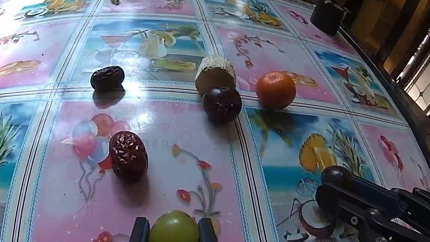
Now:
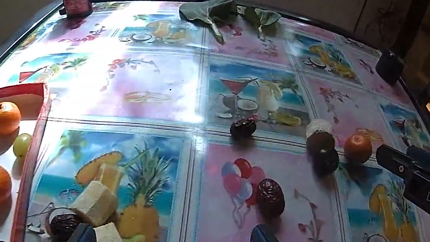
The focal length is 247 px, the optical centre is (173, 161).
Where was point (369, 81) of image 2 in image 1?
[301, 30]
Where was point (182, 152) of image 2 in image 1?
[34, 116]
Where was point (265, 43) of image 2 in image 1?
out of view
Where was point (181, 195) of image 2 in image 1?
[23, 164]
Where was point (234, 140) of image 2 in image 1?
[97, 94]
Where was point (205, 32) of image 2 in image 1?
out of view
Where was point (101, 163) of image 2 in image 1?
out of view
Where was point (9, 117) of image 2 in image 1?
out of view
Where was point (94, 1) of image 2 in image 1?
out of view
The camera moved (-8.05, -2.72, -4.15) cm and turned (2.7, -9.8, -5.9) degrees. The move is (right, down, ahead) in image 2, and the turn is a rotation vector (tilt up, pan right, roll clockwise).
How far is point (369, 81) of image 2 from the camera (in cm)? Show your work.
Same point in image 1: (301, 30)
Lens distortion: too large to triangulate
Depth by eye: about 32.7 cm
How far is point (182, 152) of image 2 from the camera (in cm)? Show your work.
Same point in image 1: (34, 116)
Lens distortion: too large to triangulate
Depth by eye: about 22.4 cm
